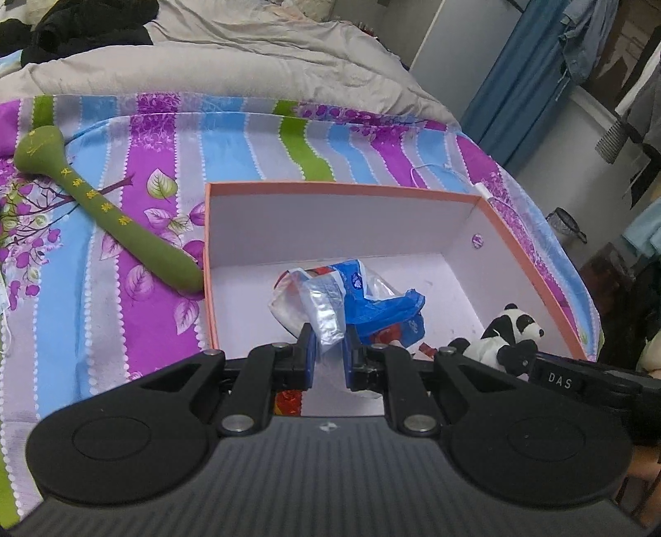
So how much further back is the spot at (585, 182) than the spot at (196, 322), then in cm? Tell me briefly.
Close to 121.7 centimeters.
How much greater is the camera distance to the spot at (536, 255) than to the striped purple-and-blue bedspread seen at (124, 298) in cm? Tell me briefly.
By about 26.2 centimeters.
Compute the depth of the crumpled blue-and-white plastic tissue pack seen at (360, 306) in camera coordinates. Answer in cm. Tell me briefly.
15.1 centimeters or so.
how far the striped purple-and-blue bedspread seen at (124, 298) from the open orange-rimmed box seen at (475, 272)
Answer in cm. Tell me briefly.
About 43.7 centimeters apart.
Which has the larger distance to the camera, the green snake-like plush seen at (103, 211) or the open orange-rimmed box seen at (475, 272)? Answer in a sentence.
My answer is the open orange-rimmed box.
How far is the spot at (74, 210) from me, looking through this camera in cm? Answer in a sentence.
That's 31.0 centimeters.
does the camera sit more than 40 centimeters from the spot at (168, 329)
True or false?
False.
